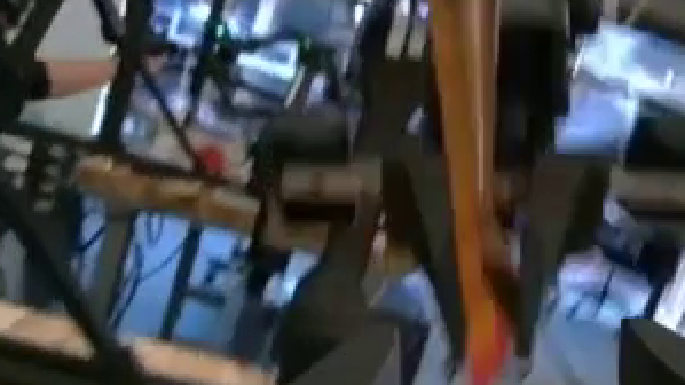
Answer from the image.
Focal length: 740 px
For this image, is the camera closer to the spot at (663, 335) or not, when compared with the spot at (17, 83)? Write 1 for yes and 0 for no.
1
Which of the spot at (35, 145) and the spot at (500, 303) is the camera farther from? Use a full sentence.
Of the pair the spot at (35, 145) and the spot at (500, 303), the one farther out is the spot at (35, 145).
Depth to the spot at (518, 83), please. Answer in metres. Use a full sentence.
The camera is separated from the spot at (518, 83) by 0.28 meters.
